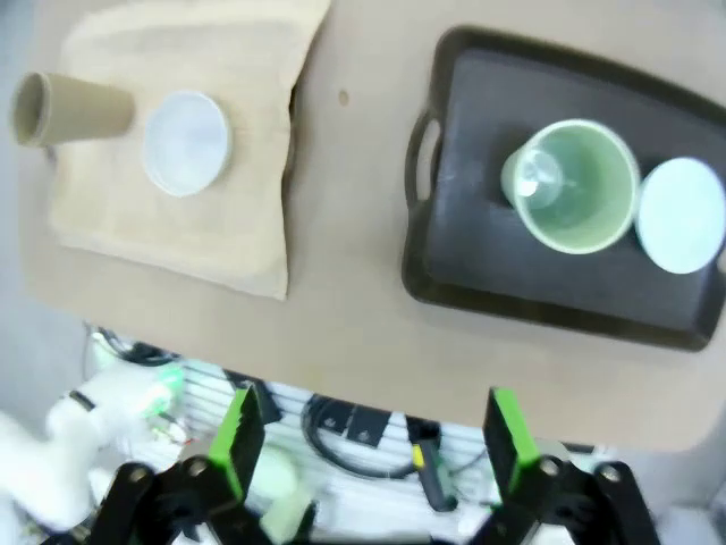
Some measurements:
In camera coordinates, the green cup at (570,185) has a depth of 14.4 inches.
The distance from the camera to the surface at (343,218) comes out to 17.5 inches.
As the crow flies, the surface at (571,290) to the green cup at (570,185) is 4.6 inches.
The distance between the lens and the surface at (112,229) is 19.4 inches.
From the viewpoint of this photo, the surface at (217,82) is 16.5 inches away.
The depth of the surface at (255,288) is 19.3 inches.
